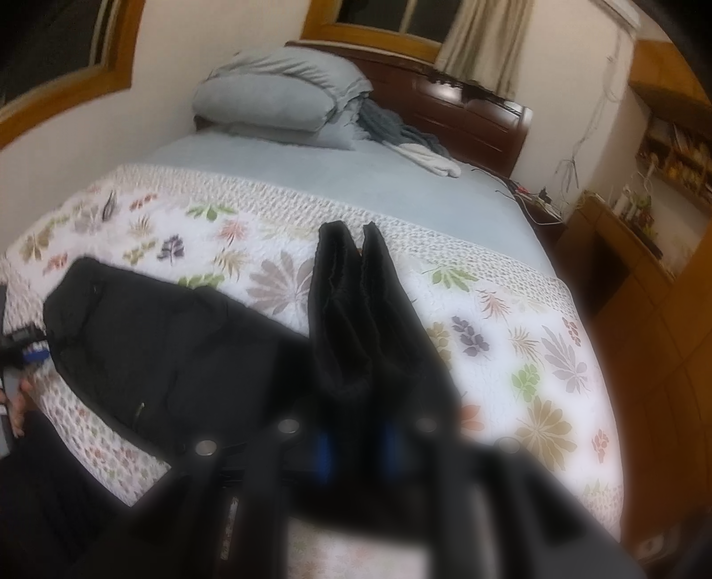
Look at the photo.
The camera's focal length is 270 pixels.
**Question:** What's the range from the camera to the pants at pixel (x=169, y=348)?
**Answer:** About 299 mm.

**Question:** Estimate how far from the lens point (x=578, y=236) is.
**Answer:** About 1559 mm.

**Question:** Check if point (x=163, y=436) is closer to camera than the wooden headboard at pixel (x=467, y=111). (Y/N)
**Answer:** Y.

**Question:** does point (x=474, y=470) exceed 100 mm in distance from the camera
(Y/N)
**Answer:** N.

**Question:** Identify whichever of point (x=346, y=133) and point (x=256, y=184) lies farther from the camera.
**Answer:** Point (x=346, y=133).

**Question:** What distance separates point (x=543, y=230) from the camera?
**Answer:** About 1508 mm.

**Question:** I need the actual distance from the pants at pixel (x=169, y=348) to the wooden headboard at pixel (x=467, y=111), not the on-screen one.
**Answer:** About 1958 mm.

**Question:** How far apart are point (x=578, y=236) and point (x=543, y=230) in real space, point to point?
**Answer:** About 454 mm.

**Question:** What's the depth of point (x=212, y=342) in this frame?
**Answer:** About 326 mm.

